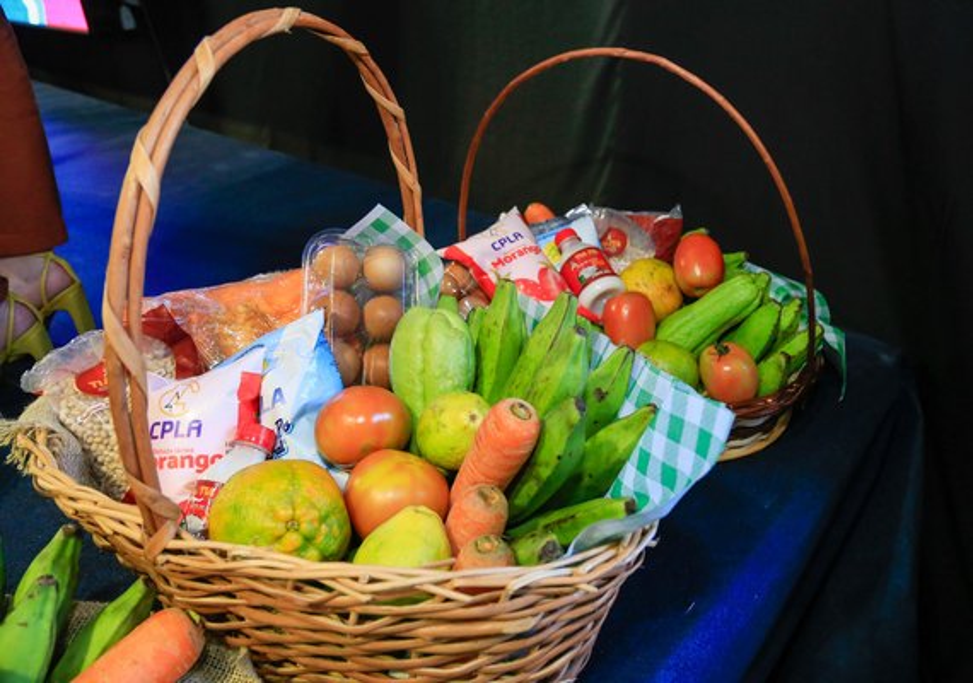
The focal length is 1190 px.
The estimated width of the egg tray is 11.4 cm.
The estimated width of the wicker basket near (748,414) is 44.2 cm.
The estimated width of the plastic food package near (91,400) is 13.4 cm.
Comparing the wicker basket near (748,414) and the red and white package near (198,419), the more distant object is the wicker basket.
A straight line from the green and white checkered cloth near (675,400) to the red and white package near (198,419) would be 40.7 cm long.
